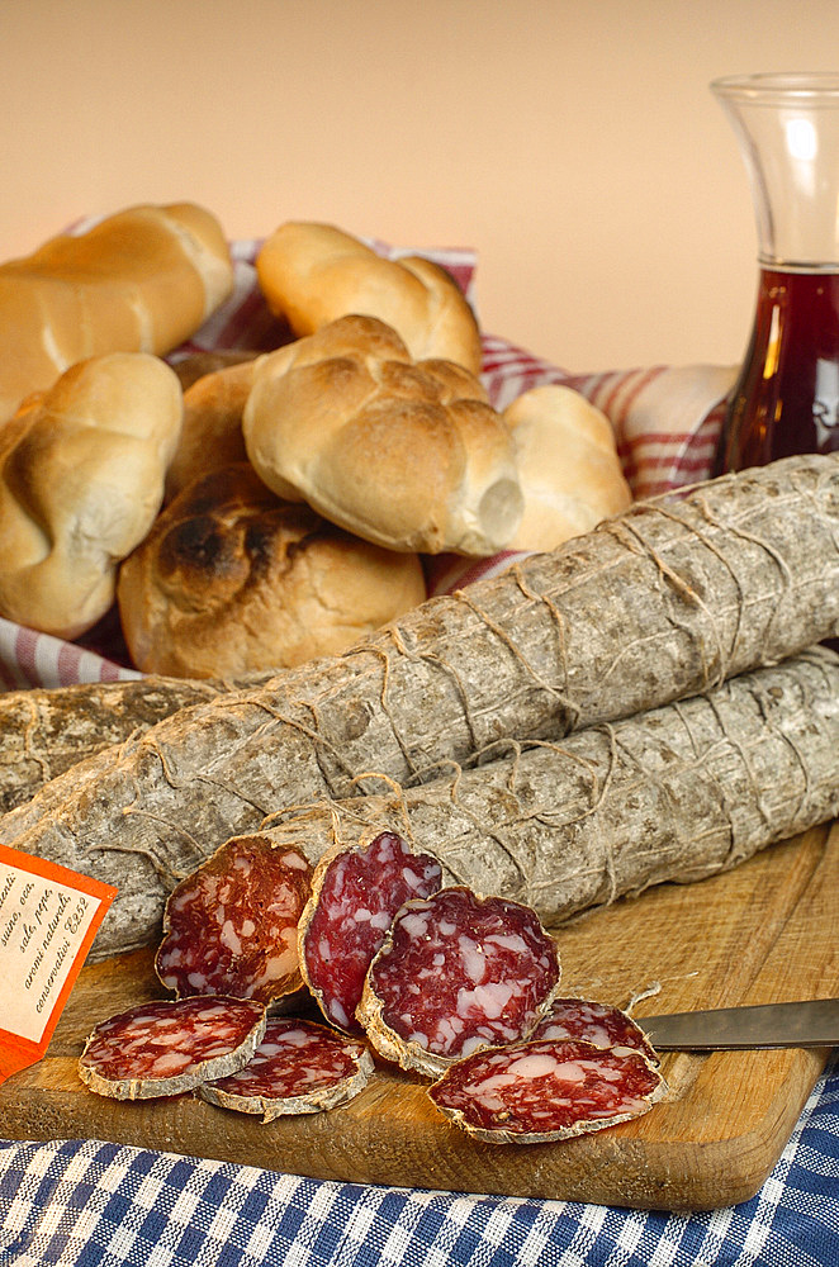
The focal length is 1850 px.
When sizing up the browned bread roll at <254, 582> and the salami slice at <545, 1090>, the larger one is the browned bread roll.
